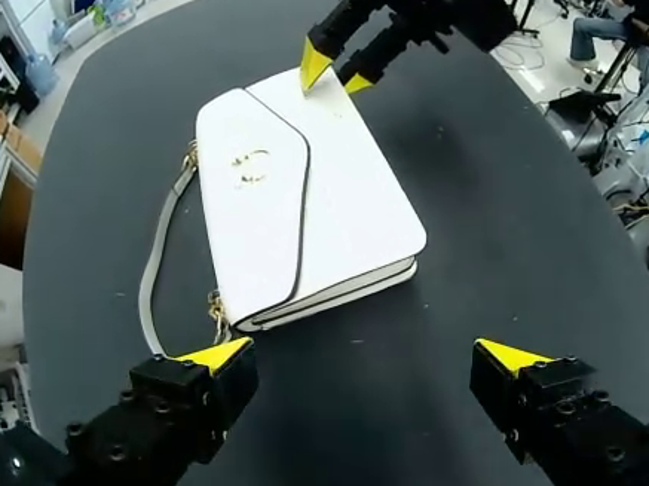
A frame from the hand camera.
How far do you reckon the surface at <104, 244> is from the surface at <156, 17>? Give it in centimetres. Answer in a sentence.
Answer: The surface at <104, 244> and the surface at <156, 17> sit about 55.4 cm from each other.
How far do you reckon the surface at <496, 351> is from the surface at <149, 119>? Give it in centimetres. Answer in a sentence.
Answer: The surface at <496, 351> and the surface at <149, 119> sit about 41.5 cm from each other.
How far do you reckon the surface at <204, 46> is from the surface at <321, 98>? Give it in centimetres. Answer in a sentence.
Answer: The surface at <204, 46> and the surface at <321, 98> sit about 29.9 cm from each other.
